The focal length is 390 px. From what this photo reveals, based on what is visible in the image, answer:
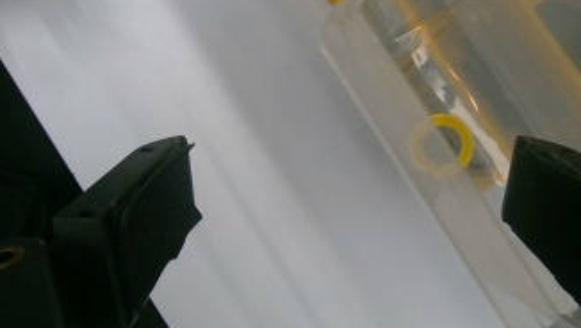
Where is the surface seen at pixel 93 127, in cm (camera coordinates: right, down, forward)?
(-19.8, -3.7, 40.1)

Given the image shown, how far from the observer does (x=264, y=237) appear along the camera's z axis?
1.304 feet

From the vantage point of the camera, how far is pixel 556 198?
0.08m

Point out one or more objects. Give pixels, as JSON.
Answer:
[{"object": "yellow ring", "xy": [442, 145]}]

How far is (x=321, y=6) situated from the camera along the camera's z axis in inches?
16.01

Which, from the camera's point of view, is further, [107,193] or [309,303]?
[309,303]

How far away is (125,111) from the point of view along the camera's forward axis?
0.40 meters

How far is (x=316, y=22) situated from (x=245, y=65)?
0.09 meters

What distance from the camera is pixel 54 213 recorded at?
468mm

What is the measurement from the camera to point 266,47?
1.330 ft

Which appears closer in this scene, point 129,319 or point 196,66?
point 129,319

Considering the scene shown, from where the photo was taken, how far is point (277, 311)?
39.4 cm

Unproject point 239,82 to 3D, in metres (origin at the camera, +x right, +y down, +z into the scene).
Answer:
(-0.052, -0.085, 0.404)

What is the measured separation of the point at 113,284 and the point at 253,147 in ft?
1.09

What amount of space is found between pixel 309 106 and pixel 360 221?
131 millimetres

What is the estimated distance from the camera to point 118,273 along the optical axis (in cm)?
7.2

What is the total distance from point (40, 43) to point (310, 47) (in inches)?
10.93
